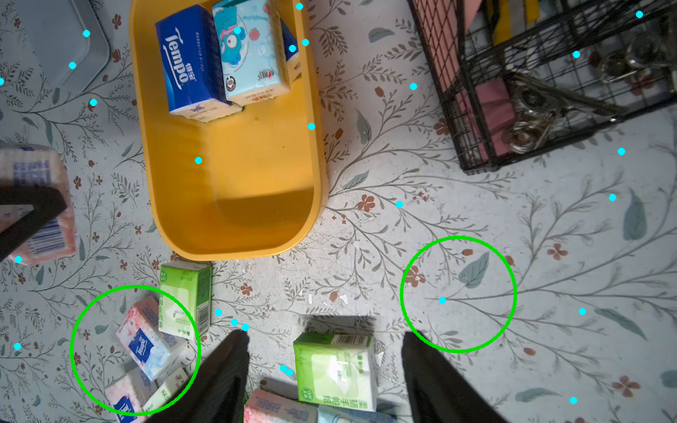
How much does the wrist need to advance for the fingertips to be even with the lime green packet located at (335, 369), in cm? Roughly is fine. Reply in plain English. Around 7 centimeters forward.
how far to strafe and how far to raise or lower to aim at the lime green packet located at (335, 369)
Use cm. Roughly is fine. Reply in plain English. The offset is 1 centimeter to the right and 13 centimeters down.
